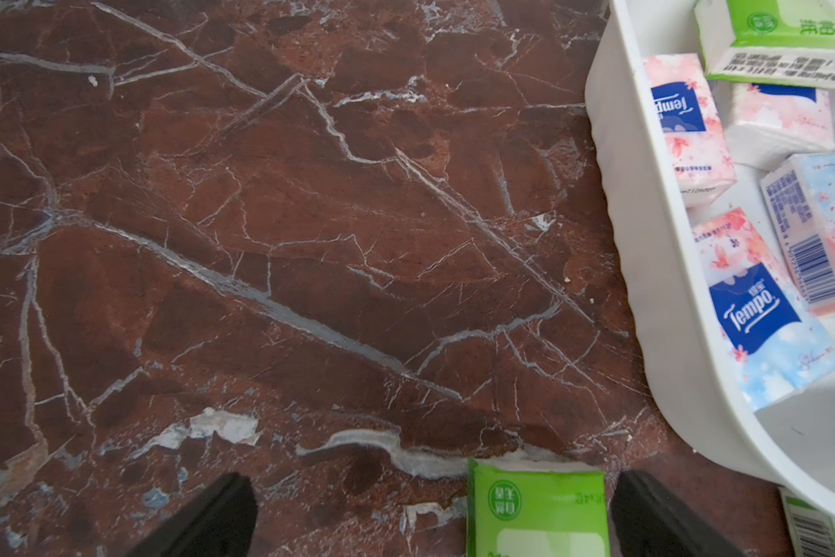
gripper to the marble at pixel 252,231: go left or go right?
Left
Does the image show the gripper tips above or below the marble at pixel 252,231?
Below
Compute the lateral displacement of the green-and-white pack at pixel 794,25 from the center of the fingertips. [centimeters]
Right 16.7 cm
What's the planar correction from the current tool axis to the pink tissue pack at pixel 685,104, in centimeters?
Right 12.9 cm; up 7.3 cm
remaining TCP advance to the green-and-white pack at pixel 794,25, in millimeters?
143 mm
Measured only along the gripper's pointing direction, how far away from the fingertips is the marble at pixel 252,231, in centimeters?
12.8 cm
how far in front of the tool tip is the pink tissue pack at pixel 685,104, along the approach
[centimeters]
14.7 cm
